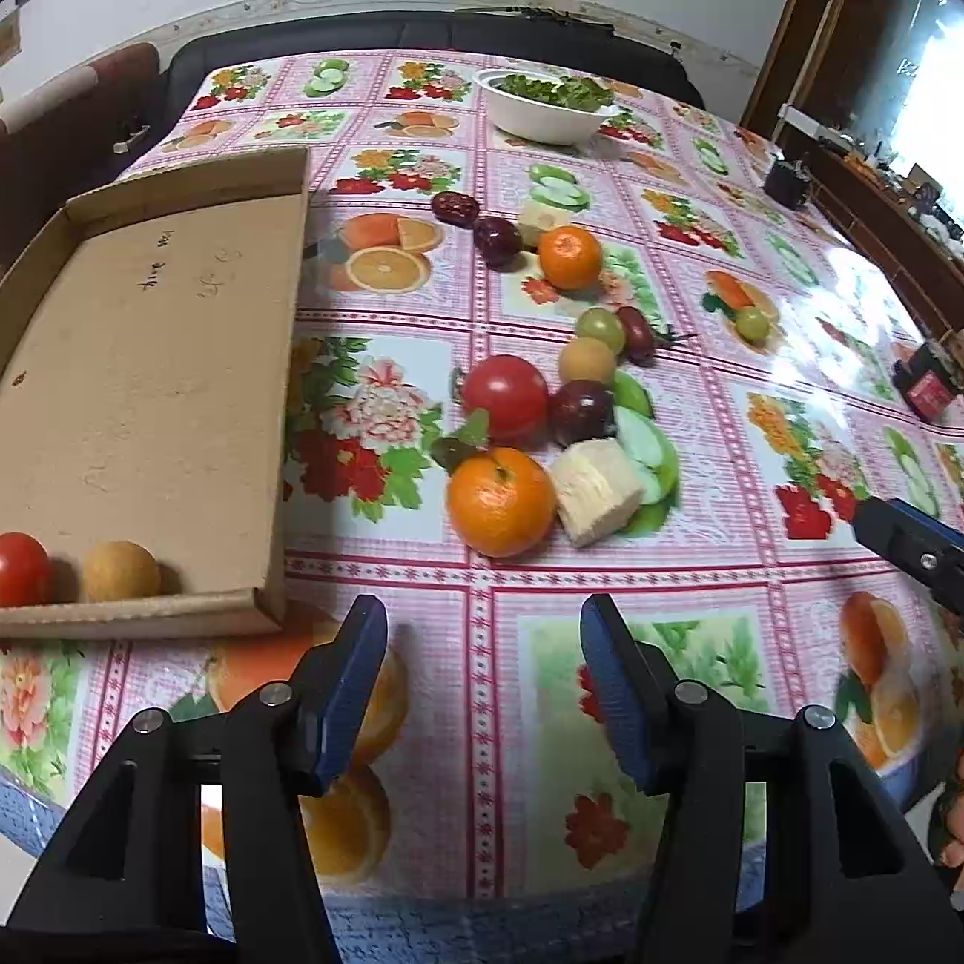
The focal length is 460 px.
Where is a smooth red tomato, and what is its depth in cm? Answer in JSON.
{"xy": [506, 386], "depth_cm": 15.9}
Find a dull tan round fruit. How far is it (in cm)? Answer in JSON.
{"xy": [589, 360], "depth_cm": 18.1}
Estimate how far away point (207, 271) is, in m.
0.20
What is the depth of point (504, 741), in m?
0.12
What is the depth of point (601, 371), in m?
0.18
